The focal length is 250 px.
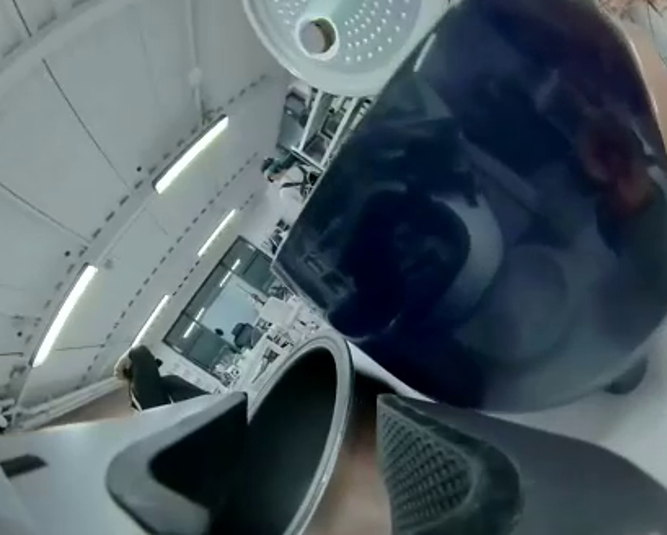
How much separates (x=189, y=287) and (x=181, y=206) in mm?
2133

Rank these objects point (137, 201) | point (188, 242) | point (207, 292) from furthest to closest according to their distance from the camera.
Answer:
1. point (207, 292)
2. point (188, 242)
3. point (137, 201)

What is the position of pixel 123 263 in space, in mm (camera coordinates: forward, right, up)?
(2662, -2844, 79)

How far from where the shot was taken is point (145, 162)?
2096 mm

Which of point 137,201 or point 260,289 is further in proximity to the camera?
point 260,289

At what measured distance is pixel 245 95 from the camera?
2.900m

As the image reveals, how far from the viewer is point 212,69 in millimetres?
2072

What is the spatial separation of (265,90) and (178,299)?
4.357 m

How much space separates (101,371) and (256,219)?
450.1 centimetres

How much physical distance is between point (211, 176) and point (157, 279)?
2.139 m

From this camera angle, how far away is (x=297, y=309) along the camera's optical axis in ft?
12.788

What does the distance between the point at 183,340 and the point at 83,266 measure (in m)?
3.475

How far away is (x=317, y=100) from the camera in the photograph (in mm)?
2746

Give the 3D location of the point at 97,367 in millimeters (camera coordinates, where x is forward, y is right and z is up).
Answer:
(3069, -4221, -1798)

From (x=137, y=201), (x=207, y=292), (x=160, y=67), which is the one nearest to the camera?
(x=160, y=67)

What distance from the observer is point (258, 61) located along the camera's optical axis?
2.627 m

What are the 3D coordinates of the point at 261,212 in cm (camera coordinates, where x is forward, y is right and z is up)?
(528.4, -159.0, 123.5)

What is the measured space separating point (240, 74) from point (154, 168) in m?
1.610

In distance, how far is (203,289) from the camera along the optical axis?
481.3 cm

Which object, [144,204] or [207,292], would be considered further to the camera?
[207,292]

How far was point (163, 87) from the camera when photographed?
1672mm

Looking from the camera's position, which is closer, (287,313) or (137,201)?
(137,201)

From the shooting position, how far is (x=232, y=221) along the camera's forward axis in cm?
510.3
